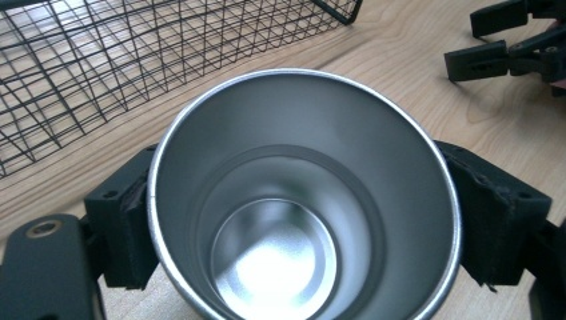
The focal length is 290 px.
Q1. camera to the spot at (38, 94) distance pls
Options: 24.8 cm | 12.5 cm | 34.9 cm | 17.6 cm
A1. 17.6 cm

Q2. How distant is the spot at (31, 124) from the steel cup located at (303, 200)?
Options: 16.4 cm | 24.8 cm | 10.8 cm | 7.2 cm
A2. 16.4 cm

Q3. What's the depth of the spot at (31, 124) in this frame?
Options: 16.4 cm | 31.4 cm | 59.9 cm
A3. 16.4 cm

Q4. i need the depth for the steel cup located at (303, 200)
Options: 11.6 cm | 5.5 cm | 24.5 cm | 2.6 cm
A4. 11.6 cm

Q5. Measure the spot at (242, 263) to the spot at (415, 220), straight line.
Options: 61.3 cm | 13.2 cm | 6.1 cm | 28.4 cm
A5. 6.1 cm

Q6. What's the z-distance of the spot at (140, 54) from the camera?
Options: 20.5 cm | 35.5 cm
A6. 20.5 cm

